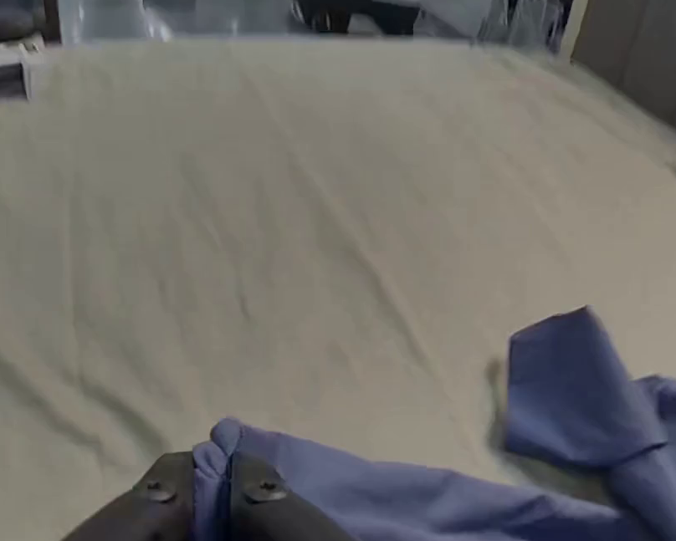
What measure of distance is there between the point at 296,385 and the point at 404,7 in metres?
2.52

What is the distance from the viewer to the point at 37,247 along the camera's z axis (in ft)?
0.97

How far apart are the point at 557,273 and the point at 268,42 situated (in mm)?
558

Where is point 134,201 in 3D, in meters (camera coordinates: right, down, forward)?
(-0.163, -0.056, 0.355)

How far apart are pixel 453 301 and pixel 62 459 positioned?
0.28 metres

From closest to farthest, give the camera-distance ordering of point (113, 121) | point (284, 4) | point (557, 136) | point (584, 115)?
point (113, 121) < point (557, 136) < point (584, 115) < point (284, 4)

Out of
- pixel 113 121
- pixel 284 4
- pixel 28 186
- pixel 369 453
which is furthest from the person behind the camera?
pixel 284 4

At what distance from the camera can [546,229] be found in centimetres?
45.6

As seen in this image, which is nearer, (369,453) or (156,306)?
(369,453)

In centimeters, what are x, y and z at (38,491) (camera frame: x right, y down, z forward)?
(-14.0, 11.3, 18.4)

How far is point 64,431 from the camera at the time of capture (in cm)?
21.1

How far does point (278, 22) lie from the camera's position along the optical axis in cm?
240.3

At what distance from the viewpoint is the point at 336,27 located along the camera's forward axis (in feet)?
7.45

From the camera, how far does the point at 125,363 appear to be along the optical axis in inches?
9.90

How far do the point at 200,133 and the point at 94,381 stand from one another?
0.975ft

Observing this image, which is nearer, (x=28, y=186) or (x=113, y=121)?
(x=28, y=186)

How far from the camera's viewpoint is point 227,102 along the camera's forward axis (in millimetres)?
512

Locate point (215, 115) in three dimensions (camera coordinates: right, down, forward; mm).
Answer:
(-128, -169, 484)

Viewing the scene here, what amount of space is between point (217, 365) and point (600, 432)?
231 millimetres

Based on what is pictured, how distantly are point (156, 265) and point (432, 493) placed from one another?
0.751 feet

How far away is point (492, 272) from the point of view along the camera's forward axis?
0.39 m

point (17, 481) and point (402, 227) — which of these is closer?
point (17, 481)

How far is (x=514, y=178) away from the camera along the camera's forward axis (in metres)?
0.52
